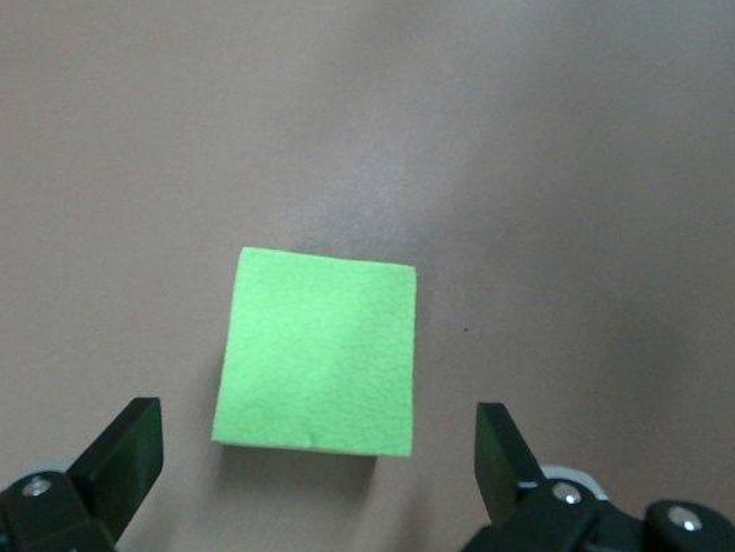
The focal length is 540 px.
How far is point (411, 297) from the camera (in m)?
0.176
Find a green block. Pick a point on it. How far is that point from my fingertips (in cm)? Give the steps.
Where the fingertips would meet: pixel (319, 430), depth ≈ 16.4 cm
Green block: pixel (317, 351), depth ≈ 16.6 cm
Forward = object depth − fingertip depth = 16.6 − 16.4 = 0.2 cm
Right of the fingertips ≈ -0.1 cm
Down from the fingertips ≈ -2.4 cm
Straight-line distance = √(forward² + right² + down²) = √(0.2² + (-0.1)² + (-2.4)²) = 2.4 cm
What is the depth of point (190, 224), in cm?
23.8
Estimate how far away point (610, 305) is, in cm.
24.6
